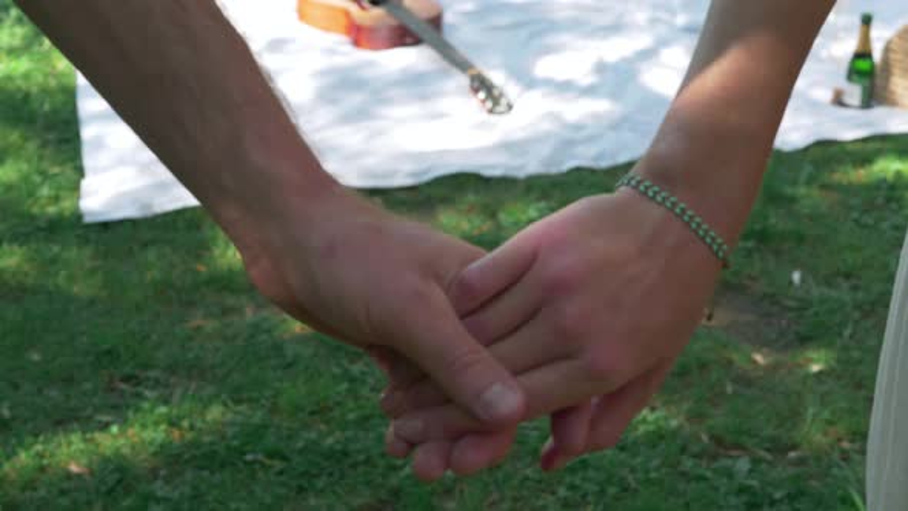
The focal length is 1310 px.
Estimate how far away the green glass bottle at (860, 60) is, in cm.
445.7
